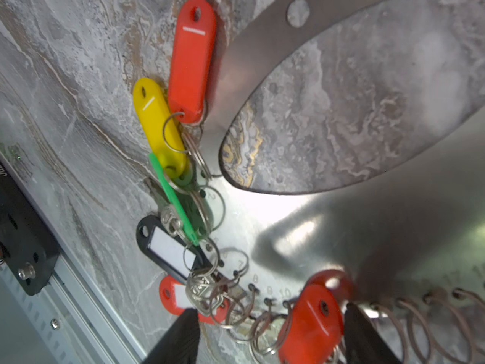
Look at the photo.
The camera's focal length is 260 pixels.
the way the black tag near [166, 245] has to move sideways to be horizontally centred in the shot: right.
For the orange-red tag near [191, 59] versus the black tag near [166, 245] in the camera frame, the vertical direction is up.
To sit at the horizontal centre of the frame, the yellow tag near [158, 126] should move right.
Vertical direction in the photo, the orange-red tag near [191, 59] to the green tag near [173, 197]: down.
